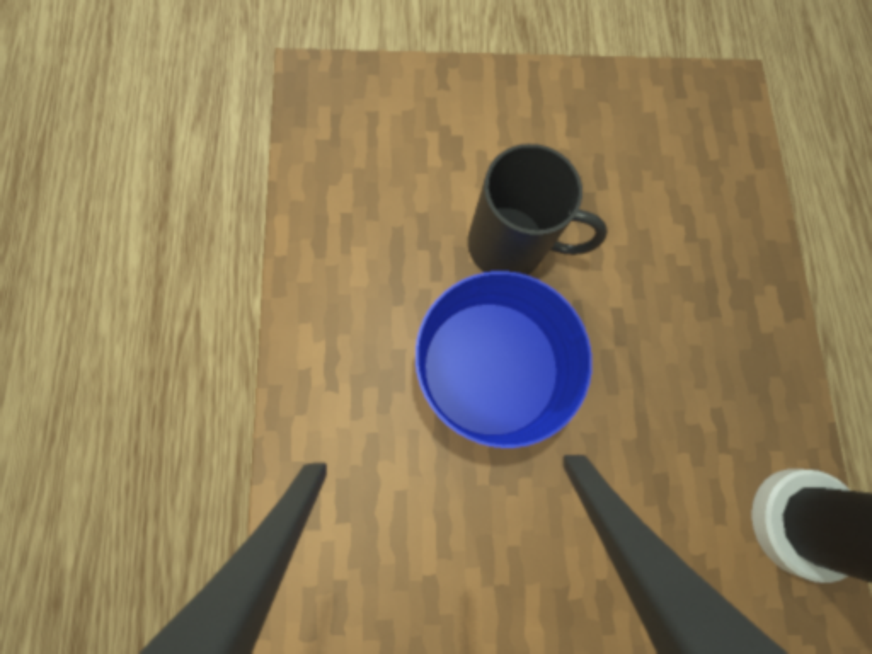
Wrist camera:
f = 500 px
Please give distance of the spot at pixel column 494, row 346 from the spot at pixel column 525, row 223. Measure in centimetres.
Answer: 12.7
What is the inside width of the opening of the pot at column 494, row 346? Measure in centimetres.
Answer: 13.7
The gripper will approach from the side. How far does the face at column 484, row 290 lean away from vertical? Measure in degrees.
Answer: 8
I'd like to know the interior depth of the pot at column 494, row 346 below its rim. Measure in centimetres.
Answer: 6.2
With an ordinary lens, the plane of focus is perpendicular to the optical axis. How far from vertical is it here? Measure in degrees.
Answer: 76
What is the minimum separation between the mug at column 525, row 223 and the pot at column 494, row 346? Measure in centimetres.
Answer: 1.6
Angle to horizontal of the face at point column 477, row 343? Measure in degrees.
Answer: 0
